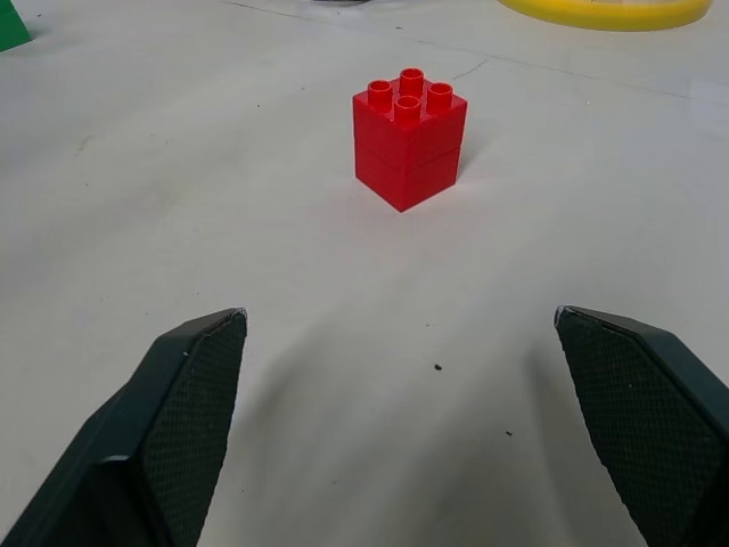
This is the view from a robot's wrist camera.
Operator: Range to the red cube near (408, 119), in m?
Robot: 0.152
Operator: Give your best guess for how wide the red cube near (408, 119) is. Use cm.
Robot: 4.1
